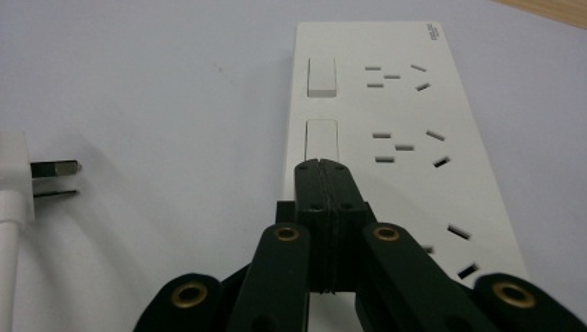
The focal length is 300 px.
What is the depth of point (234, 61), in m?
0.20
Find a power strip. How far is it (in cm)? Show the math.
Position in the image: (382, 119)
Edge pixels: (287, 154), (485, 154)
Size in pixels = 485 - 287 = 198 px
Real size ≈ 8.3 cm
Depth = focal length × real size / size in pixels = 300 × 8.3 / 198 = 12.6 cm
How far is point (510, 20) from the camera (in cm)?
21.2
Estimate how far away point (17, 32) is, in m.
0.23
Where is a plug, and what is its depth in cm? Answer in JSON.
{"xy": [18, 172], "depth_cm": 12.2}
